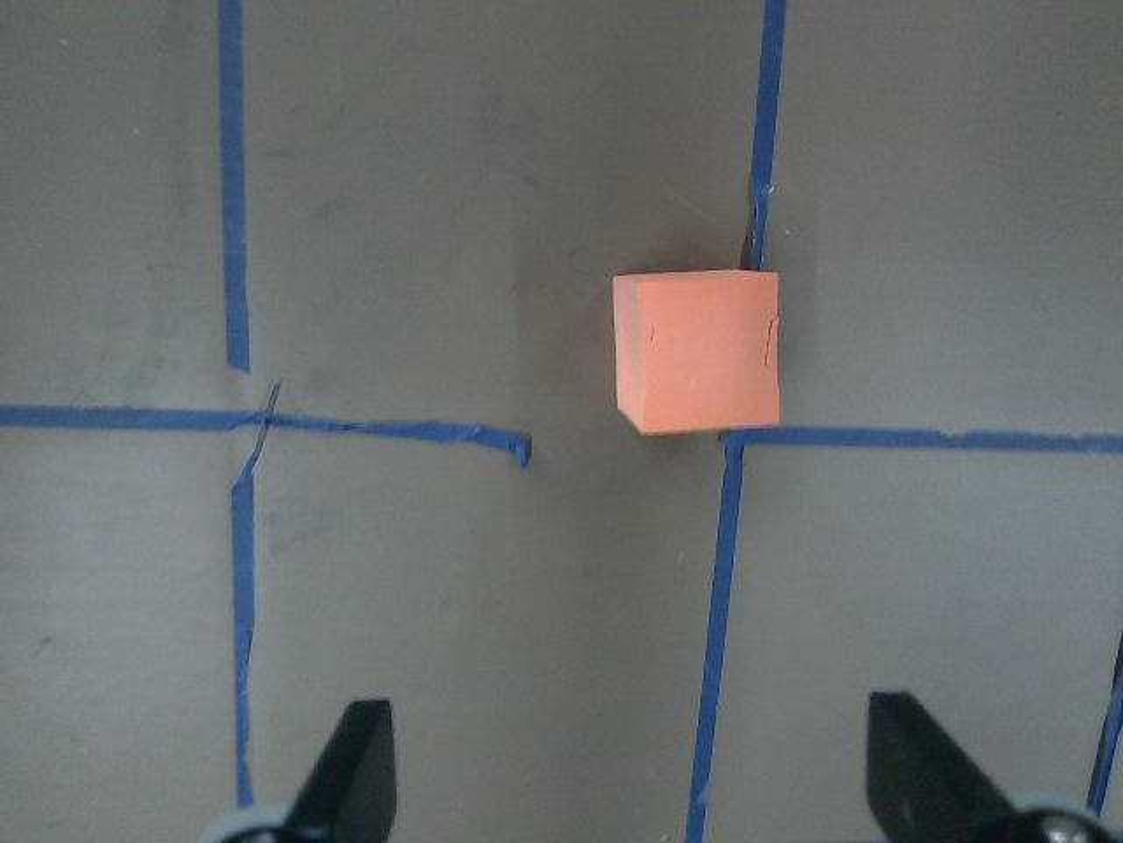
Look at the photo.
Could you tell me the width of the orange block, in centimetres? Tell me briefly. The orange block measures 7.1 cm across.
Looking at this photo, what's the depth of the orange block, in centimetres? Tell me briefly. Measured from the camera, the orange block is 32.9 cm away.
